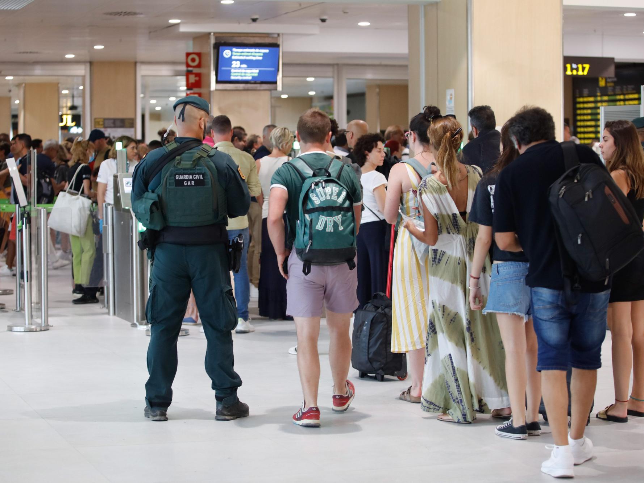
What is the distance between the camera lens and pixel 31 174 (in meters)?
7.10

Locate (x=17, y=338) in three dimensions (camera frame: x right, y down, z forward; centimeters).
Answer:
(-236, 75, 689)

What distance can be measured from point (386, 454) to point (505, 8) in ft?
18.2

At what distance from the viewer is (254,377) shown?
18.1ft

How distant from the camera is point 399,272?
484 cm

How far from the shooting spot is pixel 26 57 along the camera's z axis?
1773 cm

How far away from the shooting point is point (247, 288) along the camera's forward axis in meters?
7.22

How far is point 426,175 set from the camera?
4543 millimetres

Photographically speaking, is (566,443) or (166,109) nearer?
(566,443)

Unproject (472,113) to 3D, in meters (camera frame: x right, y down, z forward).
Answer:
(0.87, -0.74, 5.16)

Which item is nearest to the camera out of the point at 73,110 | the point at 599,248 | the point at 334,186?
the point at 599,248

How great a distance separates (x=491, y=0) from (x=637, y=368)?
4632 millimetres

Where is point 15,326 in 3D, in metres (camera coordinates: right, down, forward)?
(-2.51, 0.70, 7.25)

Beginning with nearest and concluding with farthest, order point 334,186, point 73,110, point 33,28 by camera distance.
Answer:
point 334,186, point 33,28, point 73,110

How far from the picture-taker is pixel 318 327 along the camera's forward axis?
14.2 feet

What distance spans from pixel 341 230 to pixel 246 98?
10406 mm

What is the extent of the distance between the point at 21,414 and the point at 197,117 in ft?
5.85

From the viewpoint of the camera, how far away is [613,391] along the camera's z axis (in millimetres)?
5125

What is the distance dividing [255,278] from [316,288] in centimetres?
470

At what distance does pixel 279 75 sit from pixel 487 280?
1006cm

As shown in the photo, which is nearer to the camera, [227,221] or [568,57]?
[227,221]

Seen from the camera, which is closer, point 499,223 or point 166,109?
point 499,223

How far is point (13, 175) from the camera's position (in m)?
7.11
